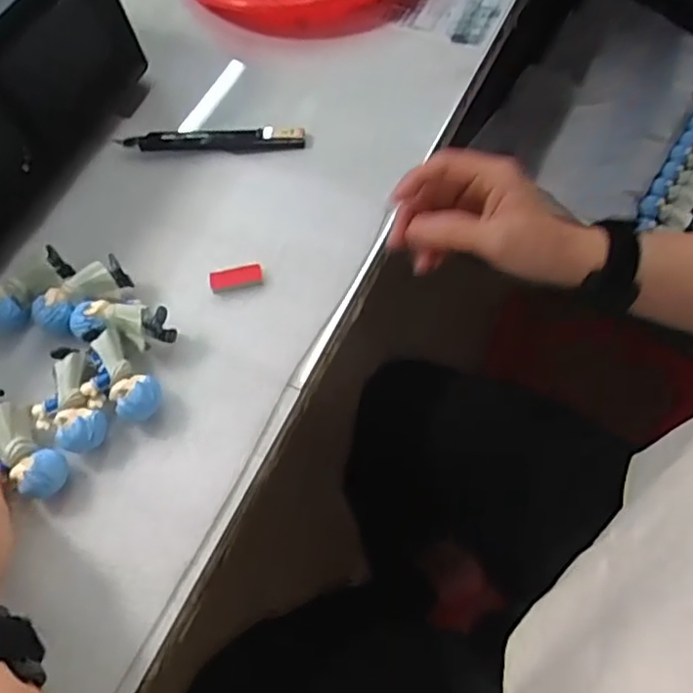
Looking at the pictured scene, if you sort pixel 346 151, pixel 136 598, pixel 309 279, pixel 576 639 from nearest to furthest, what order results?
pixel 576 639 → pixel 136 598 → pixel 309 279 → pixel 346 151

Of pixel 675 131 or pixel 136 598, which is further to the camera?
pixel 675 131

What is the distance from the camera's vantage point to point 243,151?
0.479 metres

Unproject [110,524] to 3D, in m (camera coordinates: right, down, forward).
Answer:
(-0.132, 0.100, 0.365)

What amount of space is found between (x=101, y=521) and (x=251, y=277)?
17.3 centimetres

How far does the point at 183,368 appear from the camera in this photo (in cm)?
40.6

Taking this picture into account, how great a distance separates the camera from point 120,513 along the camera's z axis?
14.42 inches

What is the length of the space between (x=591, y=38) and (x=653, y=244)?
0.474 meters

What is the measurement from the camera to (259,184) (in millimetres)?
463

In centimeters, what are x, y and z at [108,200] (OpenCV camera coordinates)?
(-17.0, -10.4, 46.0)

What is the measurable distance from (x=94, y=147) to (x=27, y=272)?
13.3cm

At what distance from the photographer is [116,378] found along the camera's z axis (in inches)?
14.93

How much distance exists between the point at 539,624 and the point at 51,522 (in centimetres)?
28.1

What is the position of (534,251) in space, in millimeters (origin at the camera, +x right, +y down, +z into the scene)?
(115, -58, 390)

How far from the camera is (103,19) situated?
1.522 ft

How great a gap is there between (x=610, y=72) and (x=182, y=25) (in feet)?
1.616

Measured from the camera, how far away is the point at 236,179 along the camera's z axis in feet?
1.530

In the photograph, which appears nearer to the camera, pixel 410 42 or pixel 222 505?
pixel 222 505

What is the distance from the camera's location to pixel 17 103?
447 millimetres

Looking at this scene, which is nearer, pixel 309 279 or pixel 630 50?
pixel 309 279

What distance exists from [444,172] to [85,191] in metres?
0.261

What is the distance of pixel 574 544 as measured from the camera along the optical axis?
638mm

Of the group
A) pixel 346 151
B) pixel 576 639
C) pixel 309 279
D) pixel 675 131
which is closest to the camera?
pixel 576 639
